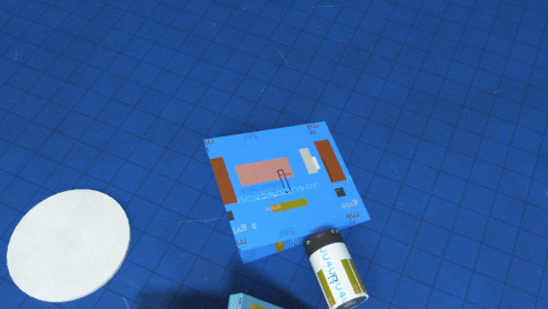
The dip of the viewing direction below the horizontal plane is 59 deg.
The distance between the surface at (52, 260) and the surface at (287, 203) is 20.8 centimeters.
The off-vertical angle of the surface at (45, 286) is 90 deg.
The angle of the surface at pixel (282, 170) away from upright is 76 deg.
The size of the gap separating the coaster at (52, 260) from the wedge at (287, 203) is 8.5 centimeters.
